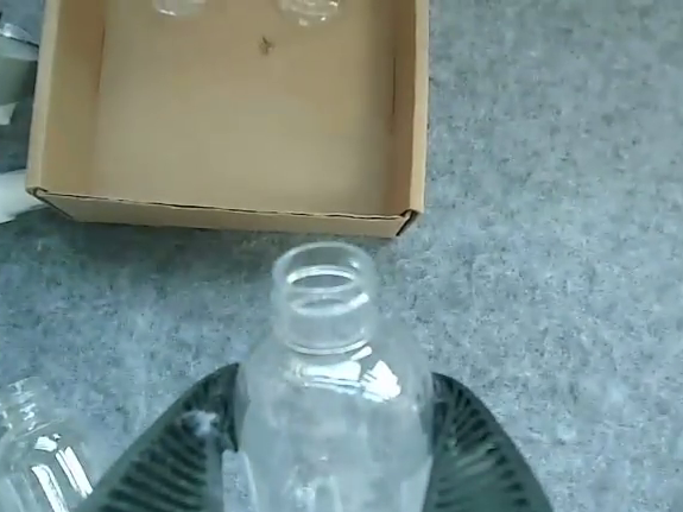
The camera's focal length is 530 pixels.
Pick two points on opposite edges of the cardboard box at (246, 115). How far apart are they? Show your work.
Actual size ≈ 15.3 cm
Edge pixels: (34, 112), (426, 118)
Size in pixels = √((426 − 34)² + (118 − 112)²) = 392 px
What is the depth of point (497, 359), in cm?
24.4
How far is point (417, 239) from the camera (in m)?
0.25
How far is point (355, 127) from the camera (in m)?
0.26
